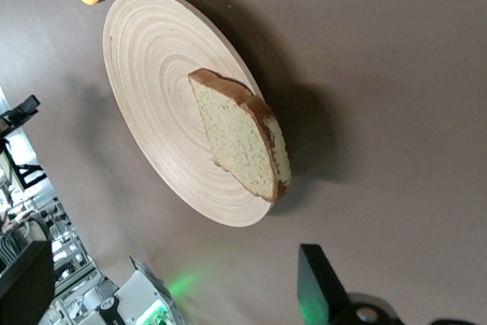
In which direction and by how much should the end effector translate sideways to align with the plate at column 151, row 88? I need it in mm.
left: 59
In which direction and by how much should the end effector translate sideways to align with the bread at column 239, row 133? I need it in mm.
right: 41
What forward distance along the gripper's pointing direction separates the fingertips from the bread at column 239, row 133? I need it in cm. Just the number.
20.6
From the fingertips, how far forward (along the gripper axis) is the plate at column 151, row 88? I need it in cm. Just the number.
39.2
